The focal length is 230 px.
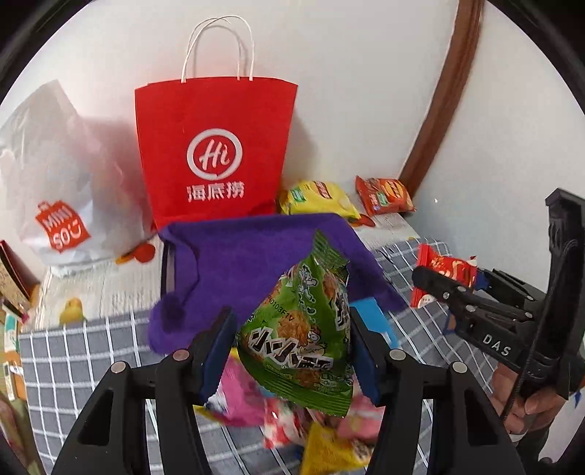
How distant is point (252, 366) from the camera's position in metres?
0.099

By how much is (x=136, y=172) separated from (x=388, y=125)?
59.5 centimetres

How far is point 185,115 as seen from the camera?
0.238 meters

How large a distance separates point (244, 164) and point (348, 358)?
0.319m

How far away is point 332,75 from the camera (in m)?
0.343

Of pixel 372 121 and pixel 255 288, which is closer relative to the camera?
pixel 255 288

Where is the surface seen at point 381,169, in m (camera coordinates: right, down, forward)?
(0.278, -0.251, 0.594)

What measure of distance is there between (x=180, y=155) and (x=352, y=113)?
1.259 feet

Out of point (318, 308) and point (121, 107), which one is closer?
point (318, 308)

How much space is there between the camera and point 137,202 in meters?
0.318

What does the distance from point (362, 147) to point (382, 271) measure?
34.6 cm

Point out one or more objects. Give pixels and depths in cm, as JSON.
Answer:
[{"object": "green packet", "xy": [298, 340], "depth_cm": 9.1}]

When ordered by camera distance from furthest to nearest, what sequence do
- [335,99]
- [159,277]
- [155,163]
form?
1. [335,99]
2. [159,277]
3. [155,163]

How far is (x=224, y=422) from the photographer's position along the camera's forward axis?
0.172 metres

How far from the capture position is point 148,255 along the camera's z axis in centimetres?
34.4

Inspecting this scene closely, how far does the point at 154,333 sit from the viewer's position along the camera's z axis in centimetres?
22.4

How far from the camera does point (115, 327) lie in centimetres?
23.1

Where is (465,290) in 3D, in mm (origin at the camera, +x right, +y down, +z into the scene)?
(124, 26, 120)
